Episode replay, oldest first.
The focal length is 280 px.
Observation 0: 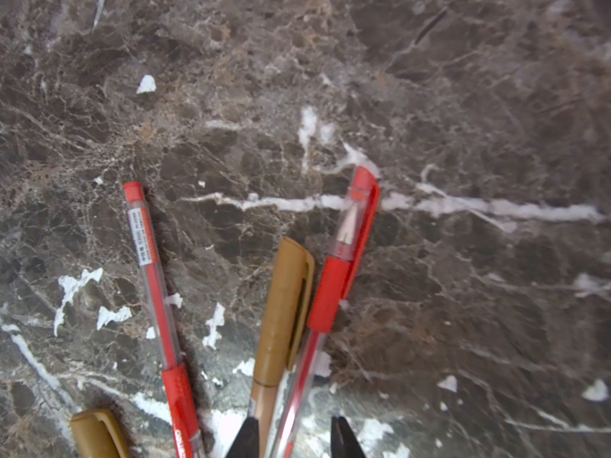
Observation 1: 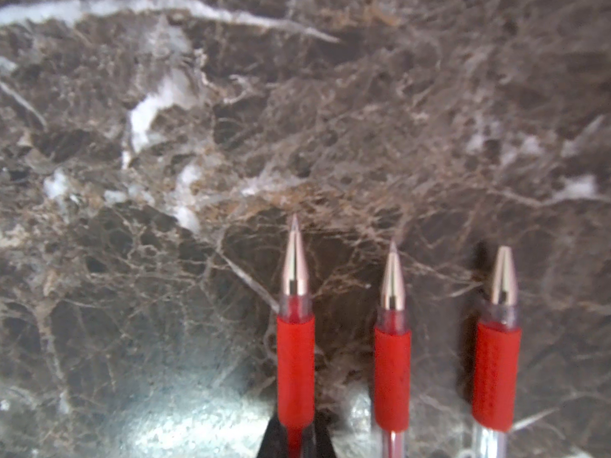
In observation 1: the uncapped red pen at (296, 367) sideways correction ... 0.002 metres right
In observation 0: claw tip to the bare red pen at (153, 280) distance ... 0.084 metres
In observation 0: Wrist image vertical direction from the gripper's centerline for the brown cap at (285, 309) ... up
